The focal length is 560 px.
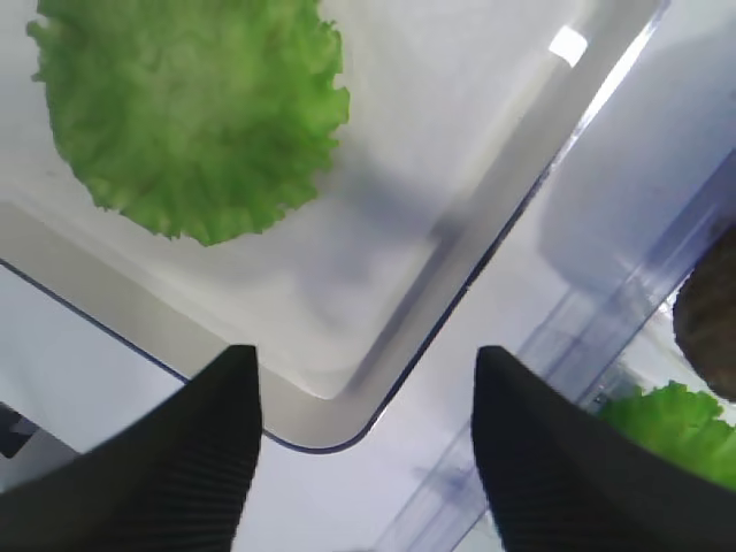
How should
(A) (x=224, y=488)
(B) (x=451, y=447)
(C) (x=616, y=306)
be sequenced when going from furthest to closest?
(B) (x=451, y=447) → (C) (x=616, y=306) → (A) (x=224, y=488)

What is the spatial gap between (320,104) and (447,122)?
0.147ft

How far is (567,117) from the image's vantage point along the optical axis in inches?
7.55

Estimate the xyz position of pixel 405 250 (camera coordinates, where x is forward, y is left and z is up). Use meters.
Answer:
(0.214, -0.013, 0.003)

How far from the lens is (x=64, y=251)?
246 mm

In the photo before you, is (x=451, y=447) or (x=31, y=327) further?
(x=31, y=327)

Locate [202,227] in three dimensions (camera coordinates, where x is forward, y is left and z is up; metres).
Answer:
(0.208, 0.062, 0.012)

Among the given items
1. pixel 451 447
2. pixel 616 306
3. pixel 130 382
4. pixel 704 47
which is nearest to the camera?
pixel 704 47

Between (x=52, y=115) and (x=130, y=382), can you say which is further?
(x=130, y=382)

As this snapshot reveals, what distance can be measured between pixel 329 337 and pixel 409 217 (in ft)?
0.204

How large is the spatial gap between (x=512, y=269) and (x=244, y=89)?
0.116 metres

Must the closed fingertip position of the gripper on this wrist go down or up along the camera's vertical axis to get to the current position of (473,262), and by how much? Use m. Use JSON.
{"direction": "up", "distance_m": 0.024}

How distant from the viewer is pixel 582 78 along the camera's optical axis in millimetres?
186

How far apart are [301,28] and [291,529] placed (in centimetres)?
22.1

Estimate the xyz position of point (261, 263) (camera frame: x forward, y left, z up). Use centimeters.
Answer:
(22.9, 4.5, -0.2)

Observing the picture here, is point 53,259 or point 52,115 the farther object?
point 53,259

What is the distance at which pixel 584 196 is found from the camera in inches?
7.79

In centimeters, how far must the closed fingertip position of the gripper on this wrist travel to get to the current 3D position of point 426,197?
9.9

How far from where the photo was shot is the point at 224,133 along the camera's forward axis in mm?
197

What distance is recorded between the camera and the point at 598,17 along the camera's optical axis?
0.179 m

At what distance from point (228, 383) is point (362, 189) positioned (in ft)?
0.406

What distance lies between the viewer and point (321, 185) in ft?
0.699

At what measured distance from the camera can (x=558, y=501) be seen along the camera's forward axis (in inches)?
2.93

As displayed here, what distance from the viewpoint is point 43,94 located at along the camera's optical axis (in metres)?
0.228

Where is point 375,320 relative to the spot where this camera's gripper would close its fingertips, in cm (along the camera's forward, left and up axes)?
(10.4, -0.2, 0.0)

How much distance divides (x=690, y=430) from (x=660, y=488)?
12.6cm

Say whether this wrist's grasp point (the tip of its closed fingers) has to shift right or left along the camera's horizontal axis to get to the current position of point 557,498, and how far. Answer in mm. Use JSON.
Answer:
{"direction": "right", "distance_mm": 25}
